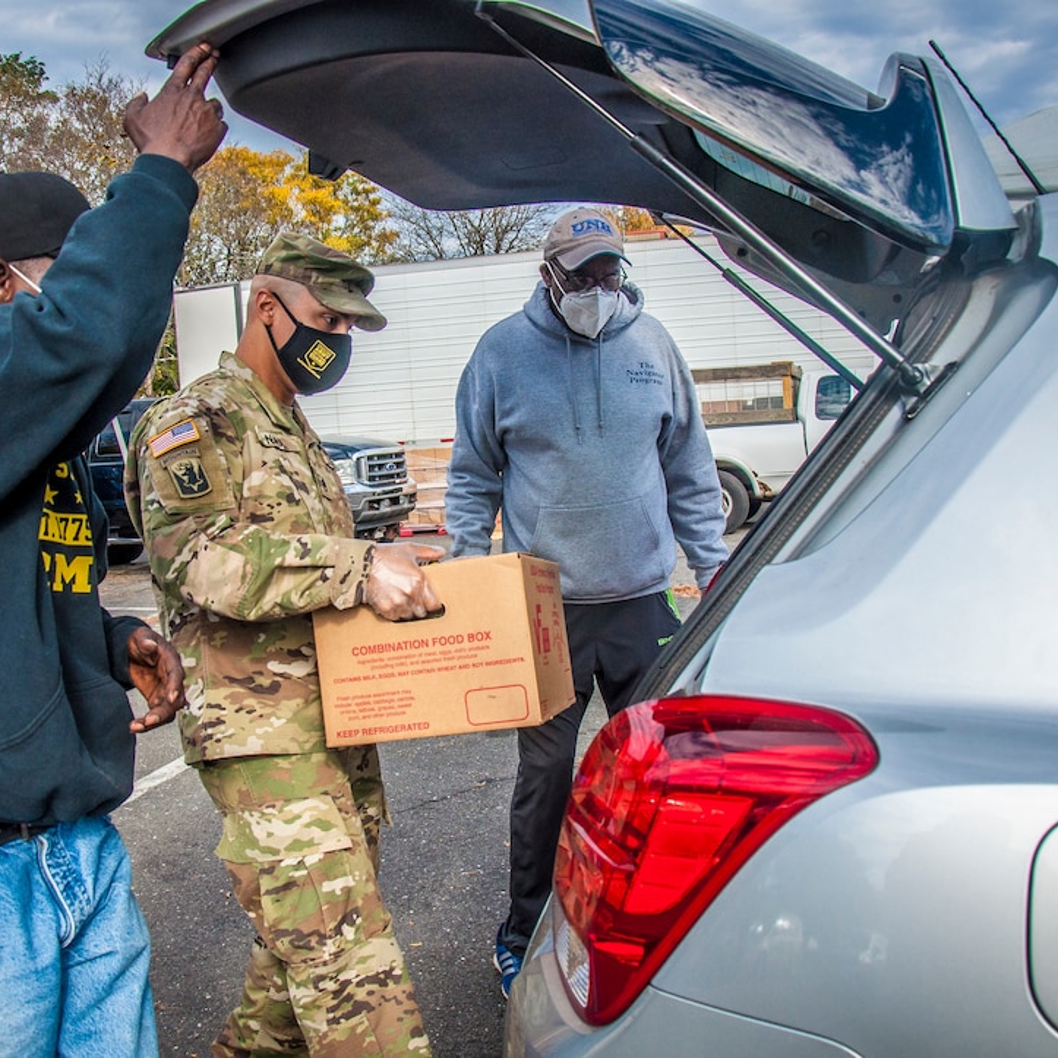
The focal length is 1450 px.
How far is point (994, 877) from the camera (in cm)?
158.2
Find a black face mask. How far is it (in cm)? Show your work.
Location: (312, 354)
Endpoints: (265, 324), (340, 378)
Apparent size = √((340 − 265)² + (378 − 324)²) = 92 px
Real size ≈ 17.8 cm
Distance from the camera = focal length × real size / apparent size = 1450 × 17.8 / 92 = 280.5 cm
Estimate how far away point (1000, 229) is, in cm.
184.6
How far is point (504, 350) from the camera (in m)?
3.549
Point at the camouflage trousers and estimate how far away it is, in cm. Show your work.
Location: (313, 906)
Endpoints: (287, 755), (338, 1055)
Apparent size = √((338 − 287)² + (1055 − 755)²) = 304 px
Real size ≈ 53.5 cm
Distance from the camera = focal length × real size / apparent size = 1450 × 53.5 / 304 = 255.2 cm
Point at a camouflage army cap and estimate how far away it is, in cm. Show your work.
Location: (322, 275)
Endpoints: (268, 243), (384, 316)
Apparent size = √((384 − 268)² + (316 − 243)²) = 137 px
Real size ≈ 26.2 cm
Distance from the camera = focal length × real size / apparent size = 1450 × 26.2 / 137 = 277.3 cm
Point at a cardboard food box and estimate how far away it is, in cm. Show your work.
Location: (449, 656)
Endpoints: (327, 694), (565, 621)
Apparent size = √((565 − 327)² + (694 − 621)²) = 249 px
Real size ≈ 43.3 cm
Distance from the camera = focal length × real size / apparent size = 1450 × 43.3 / 249 = 252.1 cm
